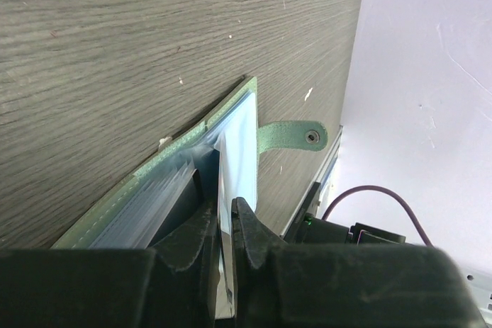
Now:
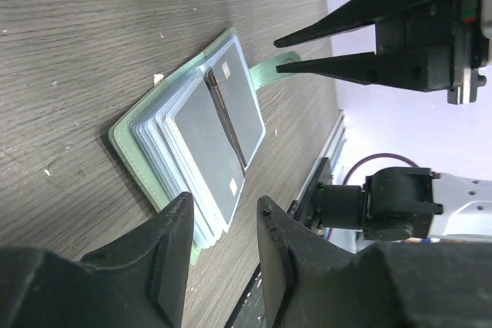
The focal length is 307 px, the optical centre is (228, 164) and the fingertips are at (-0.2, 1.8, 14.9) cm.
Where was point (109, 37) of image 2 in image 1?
[103, 99]
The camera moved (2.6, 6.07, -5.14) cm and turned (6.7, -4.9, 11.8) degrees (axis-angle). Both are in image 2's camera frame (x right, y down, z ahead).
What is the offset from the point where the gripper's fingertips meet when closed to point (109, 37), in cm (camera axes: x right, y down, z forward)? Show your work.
Match in image 1: (103, 99)
Lens distortion: small
Corrected for the turn = (103, 99) rotated by (-6.7, 4.9, -11.8) degrees = (127, 160)
Shift in y = 160 − 37 = 123 px
Pixels from centre = 160 − 164 = -4 px
Depth = (focal length × move down − pixels from centre × move ahead) / shift = (307 × 6.07 − (-4) × (-5.14)) / 123 = (1863.49 − 20.56) / 123 = 1842.93 / 123 = 15.0 cm
Right of the camera = (x − centre x) × depth / focal length = (109 − 228) × 15.0 / 307 = -5.8 cm
Down from the camera = (y − centre y) × depth / focal length = (37 − 164) × 15.0 / 307 = -6.2 cm
From the fingertips = (right, down, depth) − fingertips = (-5.8, -6.2, 15.0) − (-0.2, 1.8, 14.9) = (-5.6, -8.0, 0.1) cm
Is that point where the fingertips would close? no
